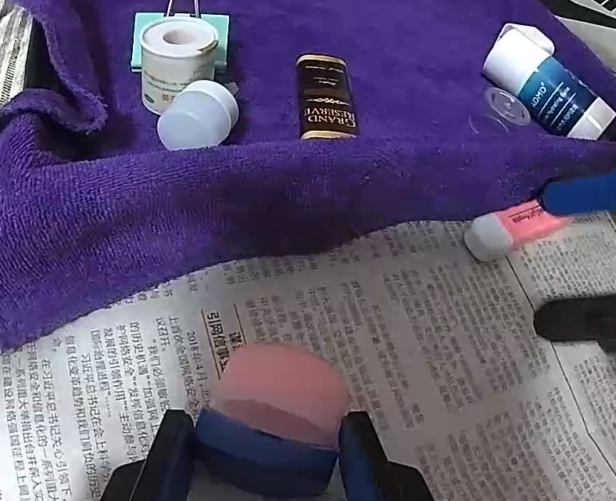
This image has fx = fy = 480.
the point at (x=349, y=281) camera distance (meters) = 0.159
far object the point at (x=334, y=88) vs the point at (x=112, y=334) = point at (x=334, y=88)
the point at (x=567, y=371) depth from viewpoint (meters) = 0.160
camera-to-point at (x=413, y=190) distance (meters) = 0.158
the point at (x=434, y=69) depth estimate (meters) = 0.246
